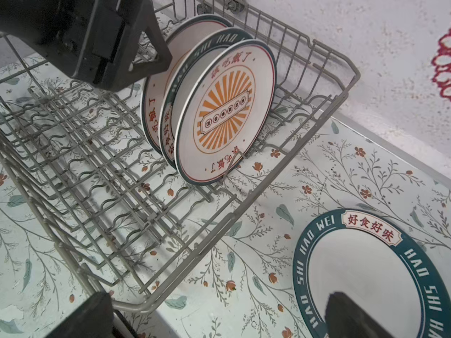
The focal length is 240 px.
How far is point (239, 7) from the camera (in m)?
0.473
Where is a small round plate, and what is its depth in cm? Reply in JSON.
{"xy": [356, 254], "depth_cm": 31.1}
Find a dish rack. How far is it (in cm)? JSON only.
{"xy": [84, 168], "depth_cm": 36.0}
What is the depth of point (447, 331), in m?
0.258
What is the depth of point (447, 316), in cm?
26.6
